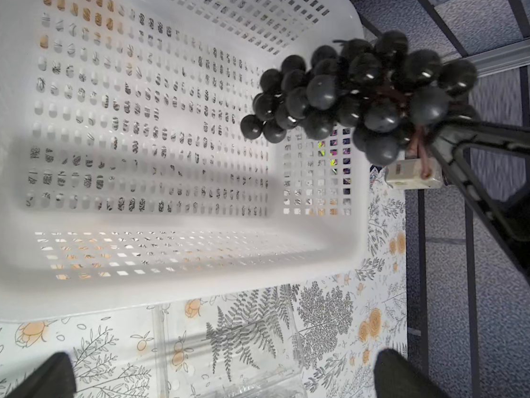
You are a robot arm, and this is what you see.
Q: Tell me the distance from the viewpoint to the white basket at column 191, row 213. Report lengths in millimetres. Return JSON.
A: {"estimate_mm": 316}
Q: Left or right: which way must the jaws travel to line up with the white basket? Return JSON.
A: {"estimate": "left"}
